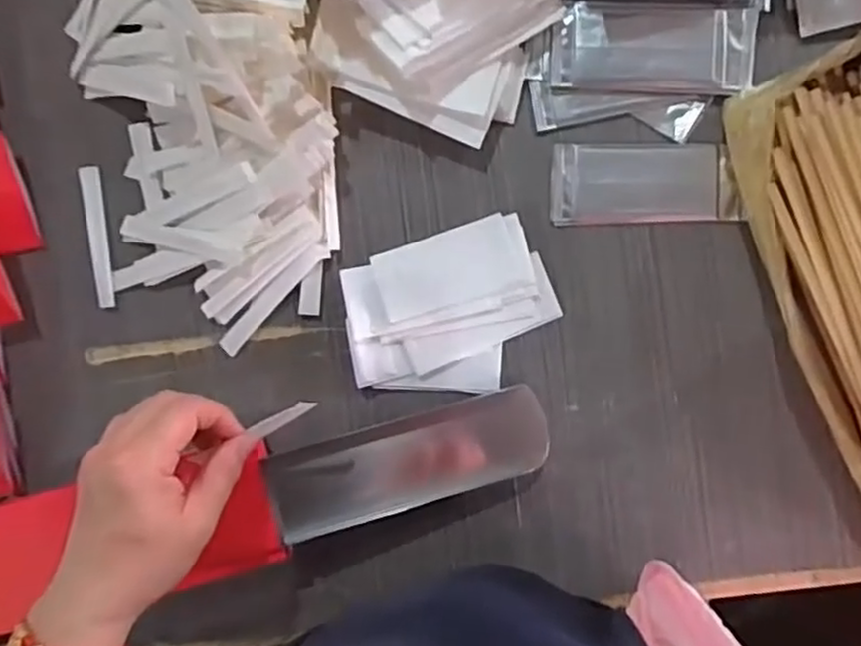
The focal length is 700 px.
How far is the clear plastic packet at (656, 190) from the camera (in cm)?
44.2
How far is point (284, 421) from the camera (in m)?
0.39
